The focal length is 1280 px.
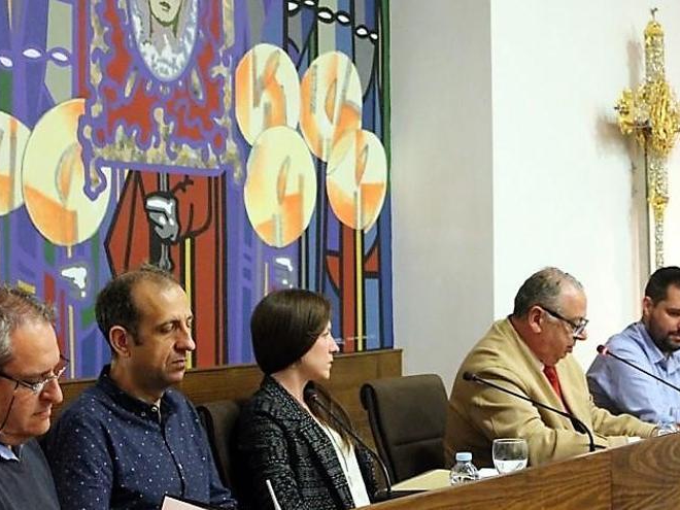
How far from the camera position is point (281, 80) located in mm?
4580

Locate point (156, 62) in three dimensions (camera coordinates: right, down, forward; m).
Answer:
(-0.59, -0.61, 4.07)

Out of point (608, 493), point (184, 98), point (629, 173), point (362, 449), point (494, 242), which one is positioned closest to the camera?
point (608, 493)

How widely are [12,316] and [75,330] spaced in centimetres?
151

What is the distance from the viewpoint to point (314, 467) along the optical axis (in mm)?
3280

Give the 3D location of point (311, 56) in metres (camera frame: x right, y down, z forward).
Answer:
(-0.11, -0.74, 4.74)

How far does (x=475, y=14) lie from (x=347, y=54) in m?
0.53

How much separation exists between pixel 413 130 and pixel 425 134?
0.18 ft

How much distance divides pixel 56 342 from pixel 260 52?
229cm

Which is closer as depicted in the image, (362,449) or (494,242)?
(362,449)

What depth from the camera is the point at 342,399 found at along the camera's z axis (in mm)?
4785

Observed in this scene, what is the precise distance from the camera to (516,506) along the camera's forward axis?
94.2 inches

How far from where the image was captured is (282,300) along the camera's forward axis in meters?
3.42

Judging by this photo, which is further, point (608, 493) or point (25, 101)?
point (25, 101)

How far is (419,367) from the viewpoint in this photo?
5.17 m

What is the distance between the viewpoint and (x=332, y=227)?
4821 mm

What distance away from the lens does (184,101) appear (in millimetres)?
4168

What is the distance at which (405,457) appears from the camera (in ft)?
12.6

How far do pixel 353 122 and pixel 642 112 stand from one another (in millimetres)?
1584

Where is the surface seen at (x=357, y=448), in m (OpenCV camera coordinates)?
(0.05, 0.54, 3.55)

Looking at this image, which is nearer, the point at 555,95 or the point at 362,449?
the point at 362,449

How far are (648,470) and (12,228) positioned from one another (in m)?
1.85

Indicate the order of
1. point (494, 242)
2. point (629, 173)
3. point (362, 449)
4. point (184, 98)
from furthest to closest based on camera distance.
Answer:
1. point (629, 173)
2. point (494, 242)
3. point (184, 98)
4. point (362, 449)
